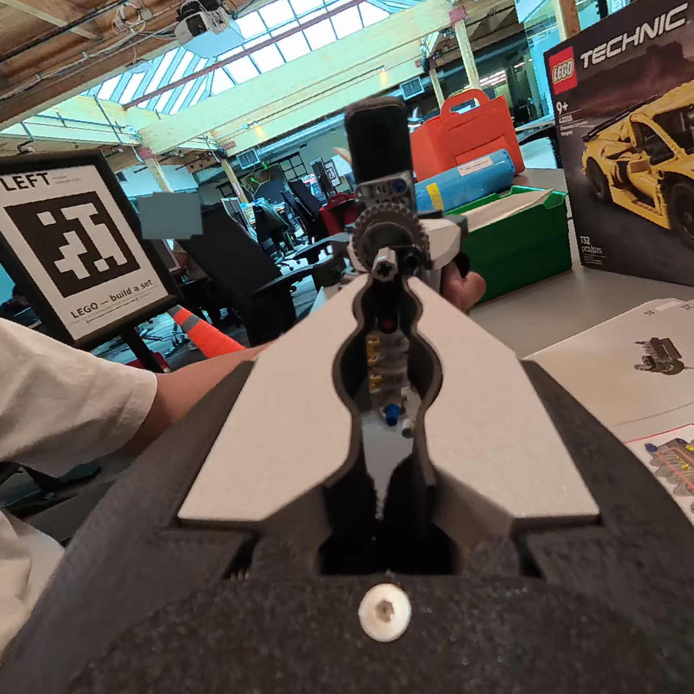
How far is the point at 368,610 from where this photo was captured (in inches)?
2.08

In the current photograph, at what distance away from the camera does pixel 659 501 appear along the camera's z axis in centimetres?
6.2

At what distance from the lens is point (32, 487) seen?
101.78 inches

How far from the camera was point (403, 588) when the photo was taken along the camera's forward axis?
0.05m

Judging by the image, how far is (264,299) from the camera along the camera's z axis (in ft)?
4.56

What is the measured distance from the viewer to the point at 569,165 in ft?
1.52

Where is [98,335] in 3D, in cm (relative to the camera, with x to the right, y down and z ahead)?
(-40.8, -2.5, 76.7)

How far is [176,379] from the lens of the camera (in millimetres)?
491

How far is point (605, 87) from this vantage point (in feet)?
1.23

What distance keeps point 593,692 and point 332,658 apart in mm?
27

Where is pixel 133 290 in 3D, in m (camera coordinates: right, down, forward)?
(-0.384, -0.110, 0.829)

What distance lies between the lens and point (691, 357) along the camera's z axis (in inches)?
11.61

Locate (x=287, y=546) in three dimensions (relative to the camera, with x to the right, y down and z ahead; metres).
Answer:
(-0.007, 0.028, 0.063)
